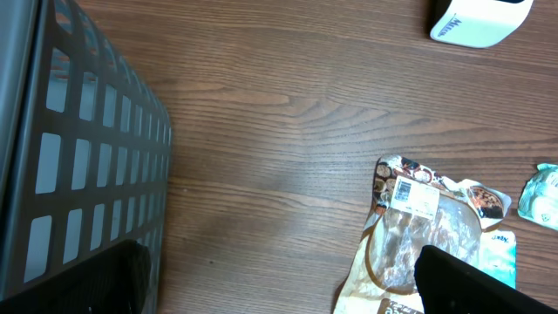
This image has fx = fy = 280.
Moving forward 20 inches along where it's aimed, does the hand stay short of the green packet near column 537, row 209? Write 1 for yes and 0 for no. 0
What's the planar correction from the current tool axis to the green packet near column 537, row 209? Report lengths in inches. Right 12.4 inches, then down 5.3 inches.
